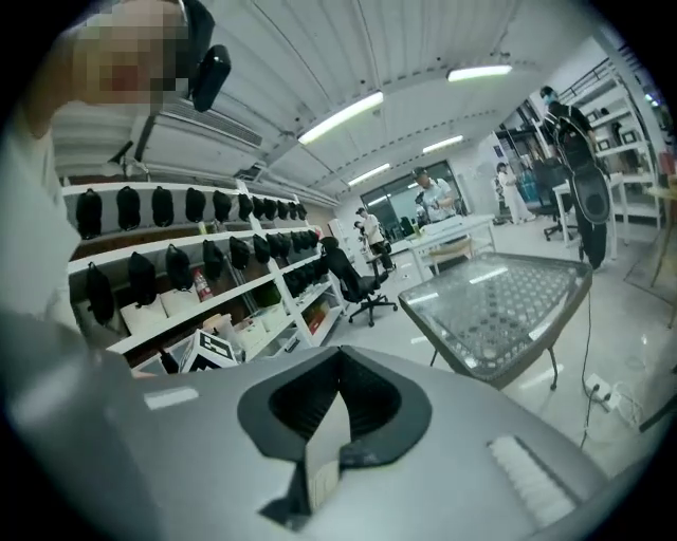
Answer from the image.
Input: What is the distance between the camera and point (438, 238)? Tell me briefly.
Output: I'd estimate 1.15 metres.
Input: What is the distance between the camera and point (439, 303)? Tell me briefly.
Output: I'd estimate 0.55 metres.
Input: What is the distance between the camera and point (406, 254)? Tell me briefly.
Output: I'd estimate 4.91 metres.
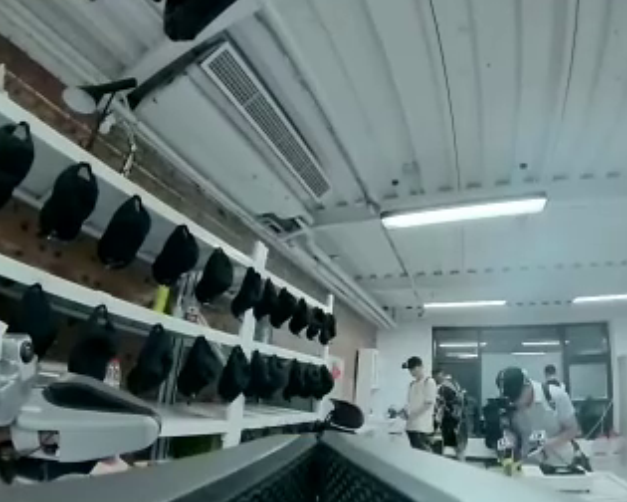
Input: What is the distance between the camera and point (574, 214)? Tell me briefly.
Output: I'd estimate 2.26 metres.
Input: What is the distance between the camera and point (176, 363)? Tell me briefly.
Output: I'd estimate 1.70 metres.
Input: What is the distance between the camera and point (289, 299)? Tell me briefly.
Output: I'd estimate 1.77 metres.
